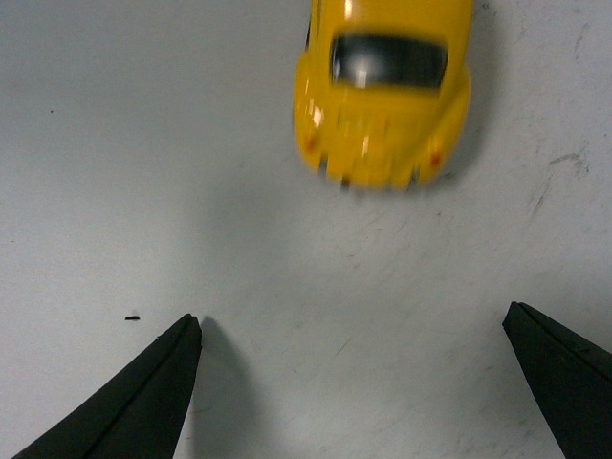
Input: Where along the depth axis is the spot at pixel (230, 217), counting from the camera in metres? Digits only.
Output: 0.108
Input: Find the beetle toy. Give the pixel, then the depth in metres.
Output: (384, 91), 0.087 m
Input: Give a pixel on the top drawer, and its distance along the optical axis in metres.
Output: Not in frame.
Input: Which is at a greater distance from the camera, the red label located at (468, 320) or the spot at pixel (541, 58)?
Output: Red label not visible.
